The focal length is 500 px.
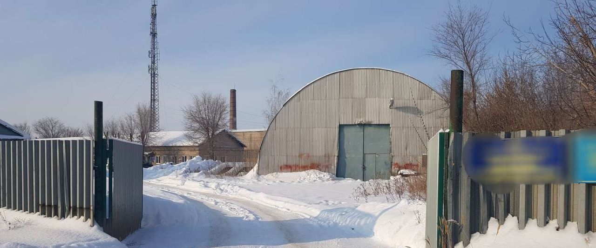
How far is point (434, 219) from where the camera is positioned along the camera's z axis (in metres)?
8.09

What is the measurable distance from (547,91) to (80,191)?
12702mm

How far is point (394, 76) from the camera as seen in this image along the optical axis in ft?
98.3

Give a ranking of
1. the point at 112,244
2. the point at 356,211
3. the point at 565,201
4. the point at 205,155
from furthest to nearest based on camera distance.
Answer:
the point at 205,155, the point at 356,211, the point at 112,244, the point at 565,201

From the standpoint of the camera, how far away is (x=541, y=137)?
7086 millimetres

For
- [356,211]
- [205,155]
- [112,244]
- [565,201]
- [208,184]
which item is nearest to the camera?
[565,201]

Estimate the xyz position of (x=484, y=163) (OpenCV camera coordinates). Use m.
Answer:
(2.81, 0.60, 7.54)

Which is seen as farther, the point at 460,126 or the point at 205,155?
the point at 205,155

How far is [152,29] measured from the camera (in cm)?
7219

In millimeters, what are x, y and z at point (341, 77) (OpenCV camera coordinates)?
(2626, -2810, 30469)

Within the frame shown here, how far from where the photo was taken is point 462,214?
7695 mm

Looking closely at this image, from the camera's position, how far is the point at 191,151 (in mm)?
71250

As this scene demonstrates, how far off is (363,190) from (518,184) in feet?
43.8

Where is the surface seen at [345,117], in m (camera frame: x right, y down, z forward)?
(2.89, -0.42, 30.25)

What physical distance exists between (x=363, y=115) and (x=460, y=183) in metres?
22.4

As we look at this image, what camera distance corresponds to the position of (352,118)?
1188 inches

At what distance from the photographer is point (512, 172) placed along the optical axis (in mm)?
7371

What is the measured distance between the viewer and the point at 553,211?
7.14 meters

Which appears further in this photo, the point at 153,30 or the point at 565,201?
the point at 153,30

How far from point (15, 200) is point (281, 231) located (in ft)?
19.1

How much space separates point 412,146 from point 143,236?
68.9ft

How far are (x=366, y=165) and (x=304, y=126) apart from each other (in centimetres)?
448

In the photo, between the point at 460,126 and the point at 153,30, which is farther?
the point at 153,30
